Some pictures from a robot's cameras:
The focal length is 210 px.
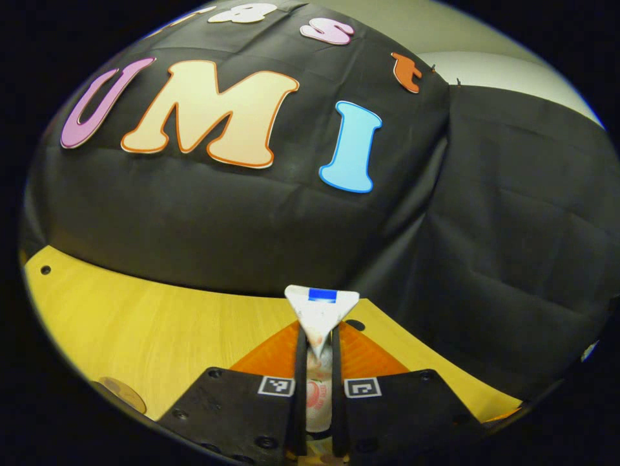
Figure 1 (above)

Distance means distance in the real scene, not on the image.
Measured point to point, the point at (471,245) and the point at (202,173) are 28.3 inches apart.
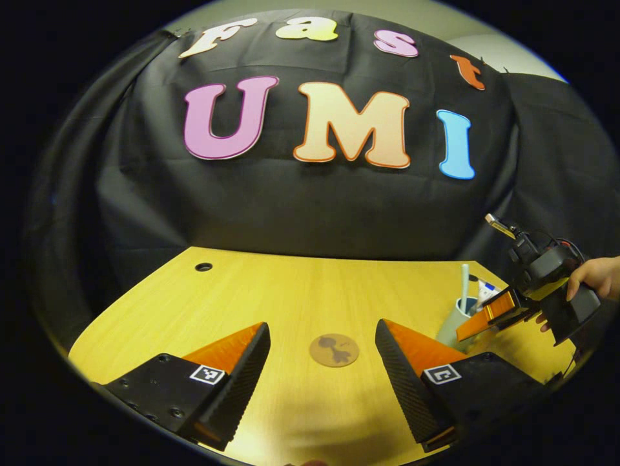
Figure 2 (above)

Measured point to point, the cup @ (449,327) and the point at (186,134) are 32.1 inches apart.
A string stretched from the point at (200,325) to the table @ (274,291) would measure 7.5 inches.
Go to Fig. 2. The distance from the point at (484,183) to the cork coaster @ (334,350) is 30.1 inches.
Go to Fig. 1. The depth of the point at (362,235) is 21.5 inches.
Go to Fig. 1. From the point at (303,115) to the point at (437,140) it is 19.1 inches.
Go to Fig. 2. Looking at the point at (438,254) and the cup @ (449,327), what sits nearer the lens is the cup @ (449,327).
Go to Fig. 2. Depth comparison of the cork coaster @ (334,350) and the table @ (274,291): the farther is the table.
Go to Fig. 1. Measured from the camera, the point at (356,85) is 16.3 inches away.
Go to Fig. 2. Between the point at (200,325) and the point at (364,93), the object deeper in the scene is the point at (364,93).
